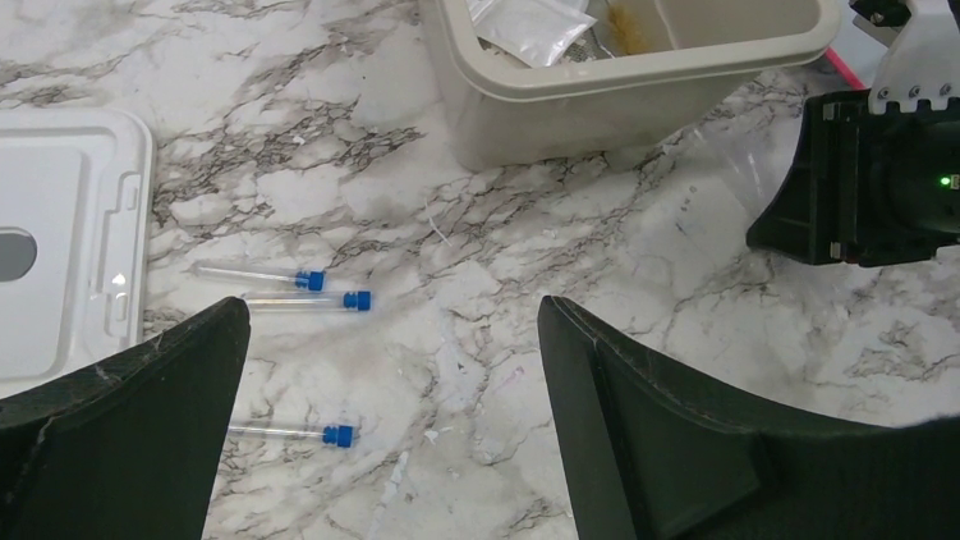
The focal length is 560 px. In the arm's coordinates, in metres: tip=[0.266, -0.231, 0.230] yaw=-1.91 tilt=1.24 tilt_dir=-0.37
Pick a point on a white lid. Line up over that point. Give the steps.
White lid: pixel (13, 188)
Where the gripper would land: (377, 393)
Offset right in the picture ≈ -0.238 m
Offset up in the picture ≈ 0.125 m
Picture right, in the arm's axes = (cos(yaw), sin(yaw)) = (cos(-1.91), sin(-1.91)) = (-0.333, -0.943)
Picture up, in the arm's axes = (-sin(yaw), cos(yaw)) = (0.943, -0.333)
Move = offset right × picture right + offset up × picture up = -0.238 × (-0.333, -0.943) + 0.125 × (0.943, -0.333) = (0.197, 0.183) m
New position = tip + move = (0.266, -0.231) + (0.197, 0.183) = (0.463, -0.048) m
Length of the move = √(0.197² + 0.183²) = 0.269 m
Lined up before the move (within 0.02 m)? 0.269 ≥ 0.02, so no
